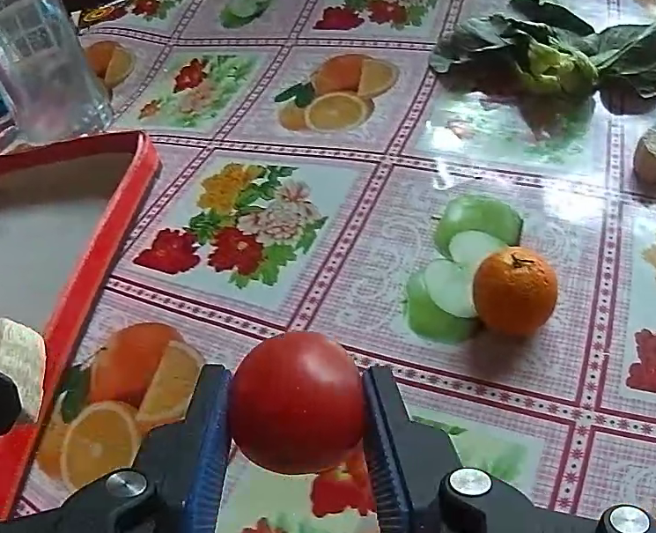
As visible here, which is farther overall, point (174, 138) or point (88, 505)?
point (174, 138)

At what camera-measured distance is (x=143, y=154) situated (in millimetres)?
304

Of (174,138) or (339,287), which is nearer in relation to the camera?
(339,287)

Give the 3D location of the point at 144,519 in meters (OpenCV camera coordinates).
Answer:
(-0.028, 0.040, 0.075)

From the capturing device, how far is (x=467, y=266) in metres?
0.238

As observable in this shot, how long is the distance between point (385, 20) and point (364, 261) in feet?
0.763

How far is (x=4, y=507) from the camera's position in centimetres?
17.7

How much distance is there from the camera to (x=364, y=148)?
0.308 meters

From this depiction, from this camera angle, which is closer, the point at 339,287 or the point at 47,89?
the point at 339,287

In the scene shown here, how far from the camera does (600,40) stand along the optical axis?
0.313 meters

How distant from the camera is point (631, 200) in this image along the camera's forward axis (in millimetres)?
241

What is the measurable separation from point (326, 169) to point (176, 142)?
12.5cm

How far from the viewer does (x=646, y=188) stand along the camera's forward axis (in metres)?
0.244

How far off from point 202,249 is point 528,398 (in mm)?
177

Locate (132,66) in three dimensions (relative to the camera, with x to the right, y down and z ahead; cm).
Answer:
(-17.6, -18.1, 44.7)

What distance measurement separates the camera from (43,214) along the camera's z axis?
332 millimetres

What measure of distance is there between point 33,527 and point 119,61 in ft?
1.528
